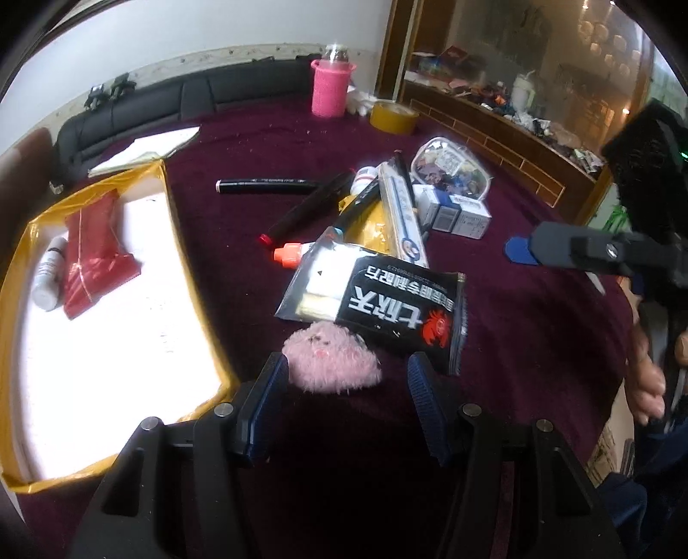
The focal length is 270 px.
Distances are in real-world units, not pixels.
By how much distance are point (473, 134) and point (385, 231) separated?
1.139 metres

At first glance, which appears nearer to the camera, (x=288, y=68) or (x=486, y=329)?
(x=486, y=329)

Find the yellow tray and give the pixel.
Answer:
(183,258)

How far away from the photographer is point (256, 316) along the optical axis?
0.177 meters

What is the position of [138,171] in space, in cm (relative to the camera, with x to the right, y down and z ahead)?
(-24.8, -14.4, 21.8)

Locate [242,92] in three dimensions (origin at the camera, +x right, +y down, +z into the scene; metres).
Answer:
(-0.547, -1.057, 1.030)

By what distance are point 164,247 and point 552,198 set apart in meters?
1.220

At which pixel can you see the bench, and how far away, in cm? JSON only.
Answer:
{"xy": [538, 327], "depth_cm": 20.6}

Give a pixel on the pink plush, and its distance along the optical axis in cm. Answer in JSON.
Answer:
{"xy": [331, 359], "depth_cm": 13.4}

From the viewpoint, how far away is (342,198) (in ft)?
0.894

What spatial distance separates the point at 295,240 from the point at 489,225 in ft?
0.823

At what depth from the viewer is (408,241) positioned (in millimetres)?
208

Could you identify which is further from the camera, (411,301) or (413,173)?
(413,173)

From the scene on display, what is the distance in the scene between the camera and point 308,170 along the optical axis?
0.323 meters

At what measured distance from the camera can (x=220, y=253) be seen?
0.210 m

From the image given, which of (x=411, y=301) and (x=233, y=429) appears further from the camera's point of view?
(x=411, y=301)

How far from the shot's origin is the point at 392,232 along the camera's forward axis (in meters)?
0.212

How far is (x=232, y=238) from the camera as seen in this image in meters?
0.223

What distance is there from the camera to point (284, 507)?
10.3cm

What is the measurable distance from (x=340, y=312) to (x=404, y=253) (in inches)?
3.03
